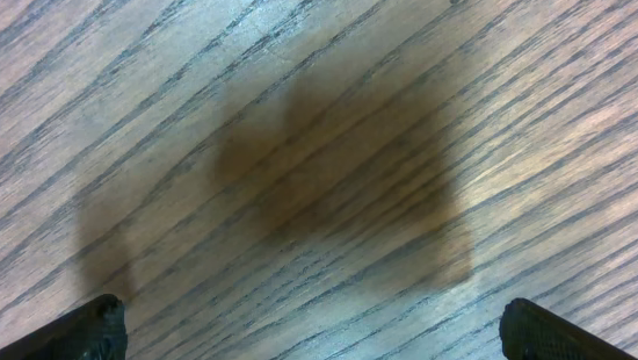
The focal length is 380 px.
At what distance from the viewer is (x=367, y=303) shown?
0.360ft

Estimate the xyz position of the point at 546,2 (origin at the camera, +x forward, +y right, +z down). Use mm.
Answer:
(93, 57, -45)

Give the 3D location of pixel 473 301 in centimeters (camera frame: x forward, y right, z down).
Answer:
(11.1, 4.6, 3.6)

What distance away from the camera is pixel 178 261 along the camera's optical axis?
0.104 meters

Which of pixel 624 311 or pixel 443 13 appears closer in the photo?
pixel 443 13

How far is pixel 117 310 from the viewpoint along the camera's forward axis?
89mm

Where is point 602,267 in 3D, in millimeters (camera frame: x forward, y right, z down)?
(111, 85, 26)

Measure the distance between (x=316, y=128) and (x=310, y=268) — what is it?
40 millimetres

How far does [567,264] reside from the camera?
0.110m

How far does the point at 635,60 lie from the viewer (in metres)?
0.097

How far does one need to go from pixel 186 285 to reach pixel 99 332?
0.027 m

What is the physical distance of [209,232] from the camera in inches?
4.05

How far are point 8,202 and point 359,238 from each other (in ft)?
0.307

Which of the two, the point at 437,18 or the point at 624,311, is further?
the point at 624,311

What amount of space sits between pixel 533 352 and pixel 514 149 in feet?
0.166

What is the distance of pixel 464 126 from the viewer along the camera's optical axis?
0.099 metres

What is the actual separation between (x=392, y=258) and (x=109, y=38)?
0.093m

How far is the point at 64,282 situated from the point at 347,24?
0.338ft

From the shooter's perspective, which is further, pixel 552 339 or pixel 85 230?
pixel 85 230

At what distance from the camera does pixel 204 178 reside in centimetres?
10.0

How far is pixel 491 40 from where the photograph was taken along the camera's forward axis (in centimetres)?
9.5
